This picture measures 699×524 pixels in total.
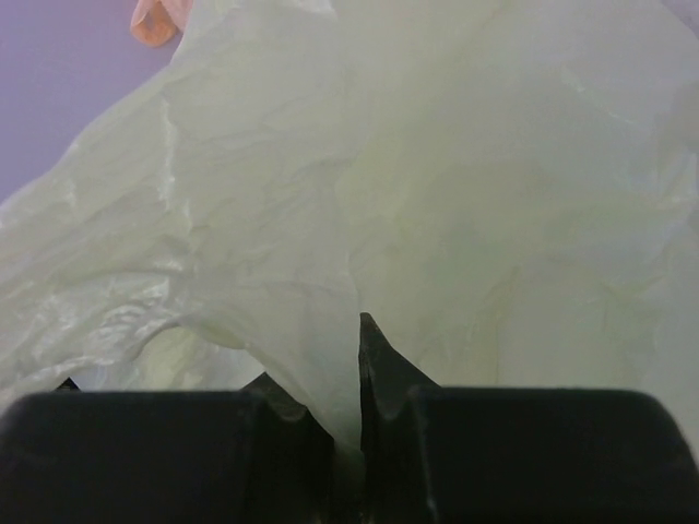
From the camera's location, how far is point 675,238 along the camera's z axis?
24.9cm

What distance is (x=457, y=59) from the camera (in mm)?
308

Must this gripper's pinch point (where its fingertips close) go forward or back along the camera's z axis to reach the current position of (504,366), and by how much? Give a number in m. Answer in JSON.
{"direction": "forward", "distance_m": 0.104}

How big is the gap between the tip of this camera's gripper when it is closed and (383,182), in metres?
0.16

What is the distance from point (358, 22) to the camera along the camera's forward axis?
31.9 centimetres

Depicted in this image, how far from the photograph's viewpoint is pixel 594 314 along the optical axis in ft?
0.85

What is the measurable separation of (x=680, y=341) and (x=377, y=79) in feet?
0.83

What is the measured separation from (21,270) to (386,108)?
27.2 centimetres

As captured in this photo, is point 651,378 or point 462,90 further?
point 462,90

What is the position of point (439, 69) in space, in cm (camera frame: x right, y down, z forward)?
(6.7, -13.8, 30.8)

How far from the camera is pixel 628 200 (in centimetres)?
26.1

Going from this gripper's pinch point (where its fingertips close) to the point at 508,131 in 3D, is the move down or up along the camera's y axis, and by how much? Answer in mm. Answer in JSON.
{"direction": "up", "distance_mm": 105}

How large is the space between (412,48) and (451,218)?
0.14 meters

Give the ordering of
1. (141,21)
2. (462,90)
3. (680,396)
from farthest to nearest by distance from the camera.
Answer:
(141,21), (462,90), (680,396)

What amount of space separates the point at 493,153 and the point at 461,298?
101mm

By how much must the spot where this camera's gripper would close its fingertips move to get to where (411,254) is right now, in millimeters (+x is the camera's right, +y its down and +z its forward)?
(43, -22, 123)

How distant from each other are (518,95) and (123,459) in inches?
12.56

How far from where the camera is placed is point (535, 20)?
0.29 meters

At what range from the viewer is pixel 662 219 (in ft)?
0.83

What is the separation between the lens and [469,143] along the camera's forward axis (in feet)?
0.96

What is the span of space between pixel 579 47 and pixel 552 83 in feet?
0.09

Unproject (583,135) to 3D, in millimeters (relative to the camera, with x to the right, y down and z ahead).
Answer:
(152, -80, 274)

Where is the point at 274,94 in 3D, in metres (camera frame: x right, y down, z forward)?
(-0.051, -0.118, 0.304)

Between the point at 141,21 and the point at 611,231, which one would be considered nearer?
the point at 611,231

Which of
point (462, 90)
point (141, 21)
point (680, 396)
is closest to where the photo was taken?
point (680, 396)

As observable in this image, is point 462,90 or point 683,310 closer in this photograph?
point 683,310

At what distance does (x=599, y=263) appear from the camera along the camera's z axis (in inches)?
10.35
